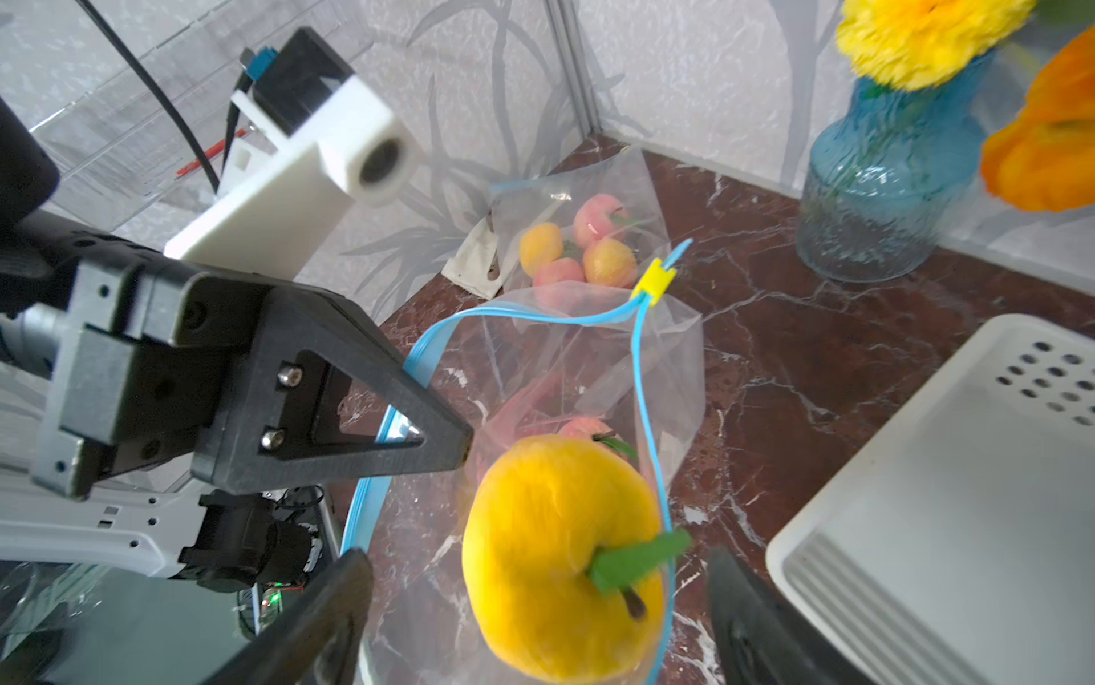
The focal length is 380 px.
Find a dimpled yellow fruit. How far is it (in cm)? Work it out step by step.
Pixel: (542, 241)
Edges: (520, 260), (560, 231)
Size in the image = √((560 - 520)² + (260 - 231)²) = 49 px
Real size ≈ 6.9 cm
Distance from the camera = focal length · real size / size in the image = 380 · 6.9 / 49 = 53.5 cm
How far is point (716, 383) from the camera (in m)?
0.414
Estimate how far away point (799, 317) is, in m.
0.417
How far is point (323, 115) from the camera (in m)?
0.128
